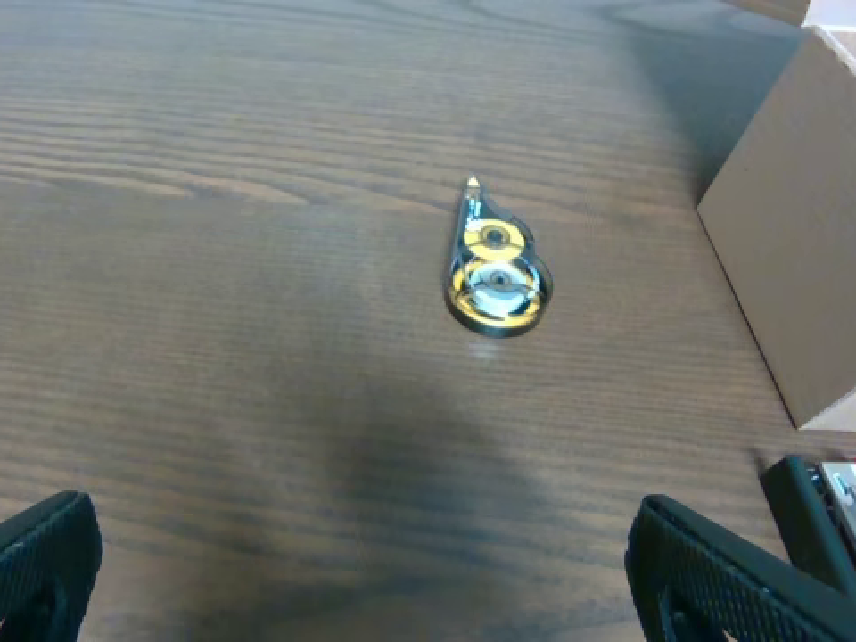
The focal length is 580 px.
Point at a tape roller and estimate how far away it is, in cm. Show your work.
Pixel: (500, 282)
Edges: (452, 250), (546, 270)
Size in the image = √((546 - 452)² + (270 - 250)²) = 96 px
Physical size ≈ 4.4 cm
Distance = focal length · physical size / size in the image = 580 · 4.4 / 96 = 26.6 cm
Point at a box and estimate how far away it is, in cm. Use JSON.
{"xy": [812, 205], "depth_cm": 22.5}
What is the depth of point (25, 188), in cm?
30.4
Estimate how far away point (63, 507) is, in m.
0.086
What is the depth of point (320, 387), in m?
0.237
